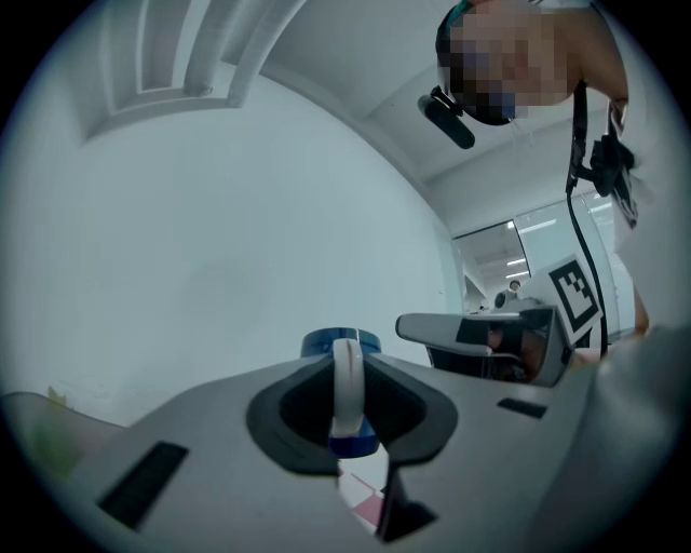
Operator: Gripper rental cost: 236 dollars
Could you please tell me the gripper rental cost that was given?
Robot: The gripper rental cost is 236 dollars.
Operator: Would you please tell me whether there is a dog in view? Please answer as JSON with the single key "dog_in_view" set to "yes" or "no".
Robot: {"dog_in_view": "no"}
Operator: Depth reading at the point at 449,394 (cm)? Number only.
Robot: 5.4
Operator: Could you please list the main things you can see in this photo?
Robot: I can see a gripper holding a blue and white object, a person wearing head-mounted gear, a black-and-white square marker, a black cable, a pale wall and some glass panels.
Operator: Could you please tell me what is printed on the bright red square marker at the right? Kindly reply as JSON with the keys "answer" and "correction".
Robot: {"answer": "a blocky pattern inside a thick square border", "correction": "the marker is black and white, not bright red"}
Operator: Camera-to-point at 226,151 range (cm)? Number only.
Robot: 34.6
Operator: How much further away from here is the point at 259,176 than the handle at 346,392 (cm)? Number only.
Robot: 33.0
